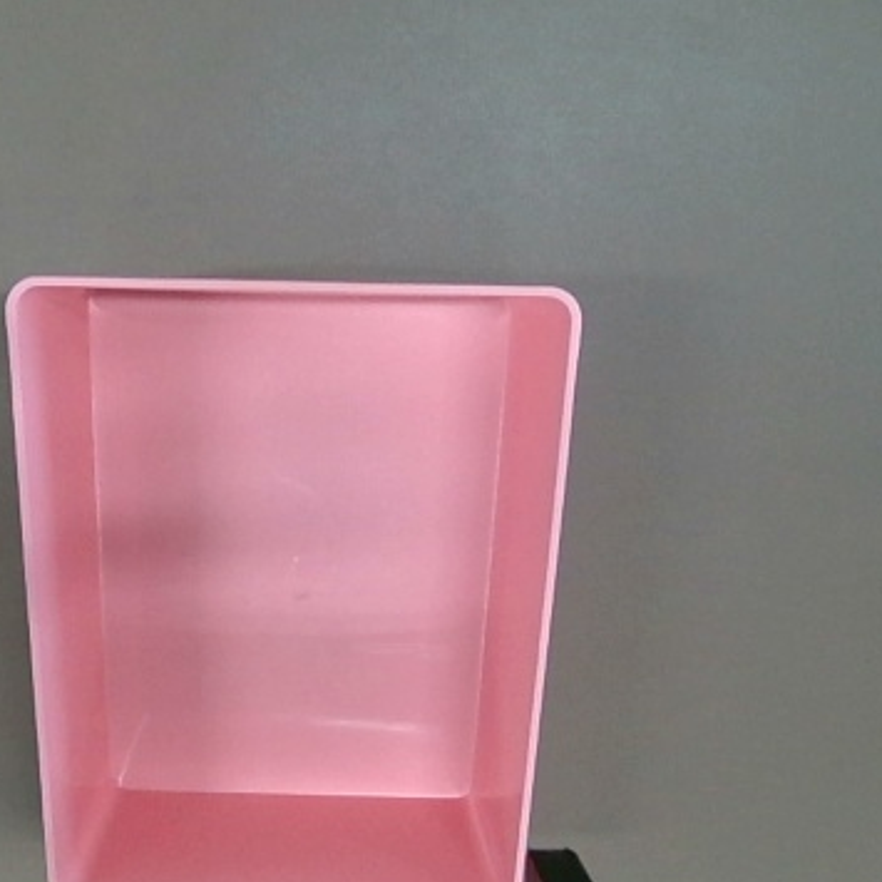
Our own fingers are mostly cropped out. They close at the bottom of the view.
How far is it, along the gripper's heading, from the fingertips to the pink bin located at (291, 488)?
Around 36.4 centimeters to go.
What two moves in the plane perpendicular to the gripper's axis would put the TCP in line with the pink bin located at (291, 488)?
Move the gripper 0.7 centimeters to the right and 3.4 centimeters up.
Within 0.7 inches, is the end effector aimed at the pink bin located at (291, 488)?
No
